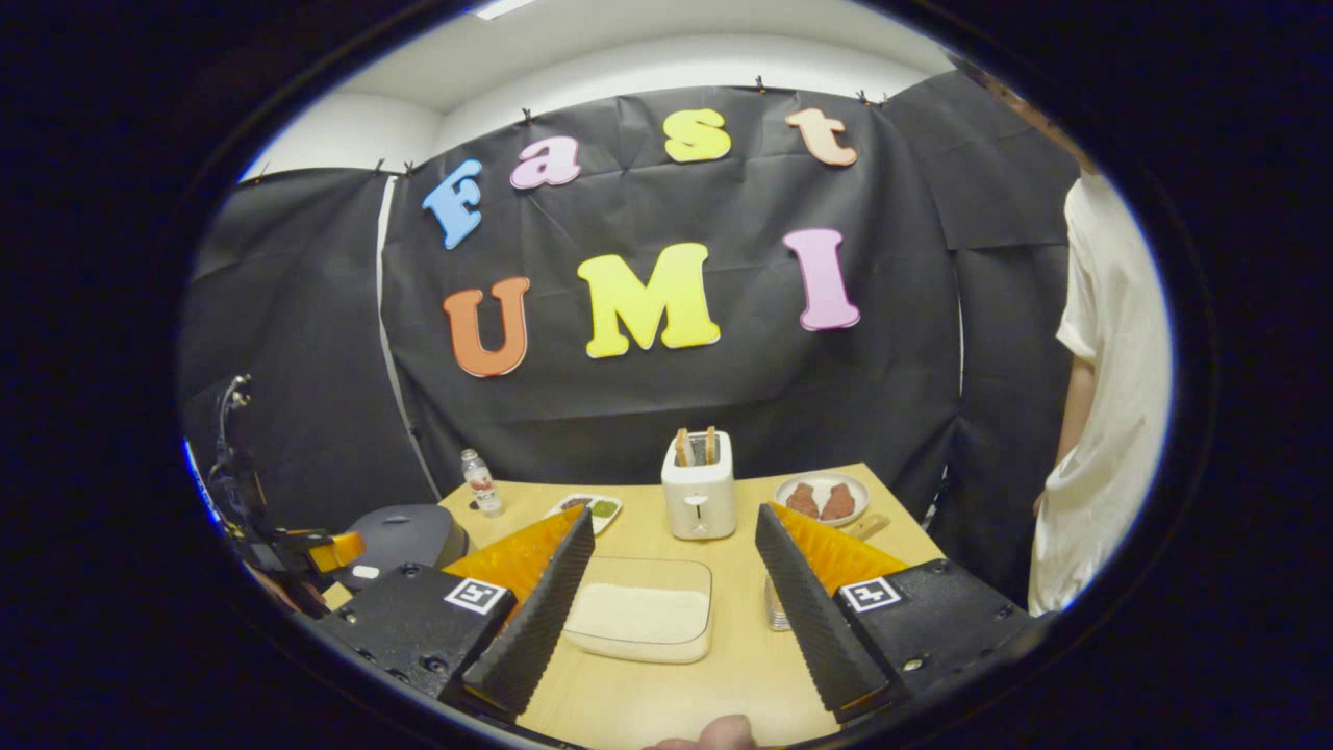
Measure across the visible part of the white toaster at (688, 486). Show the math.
Actual size ≈ 12.1 cm
Endpoints: (663, 489), (734, 483)
Apparent size = √((734 − 663)² + (489 − 483)²) = 71 px
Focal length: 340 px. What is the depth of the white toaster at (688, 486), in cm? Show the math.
Distance = focal length × actual size ÷ apparent size = 340 × 12.1 ÷ 71 = 57.9 cm
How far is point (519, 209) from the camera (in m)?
0.81
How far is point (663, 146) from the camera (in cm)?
76.0
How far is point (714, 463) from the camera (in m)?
0.60
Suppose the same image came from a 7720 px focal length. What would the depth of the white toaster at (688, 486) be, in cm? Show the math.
Distance = focal length × actual size ÷ apparent size = 7720 × 12.1 ÷ 71 = 1315.7 cm
